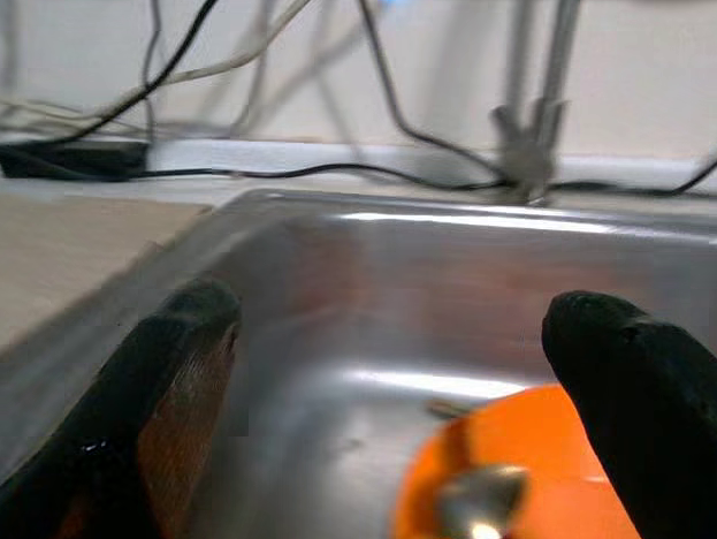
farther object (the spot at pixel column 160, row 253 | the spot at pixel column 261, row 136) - the spot at pixel column 261, row 136
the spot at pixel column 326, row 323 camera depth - 414 mm
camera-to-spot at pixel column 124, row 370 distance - 66 mm
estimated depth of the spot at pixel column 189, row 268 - 278 mm
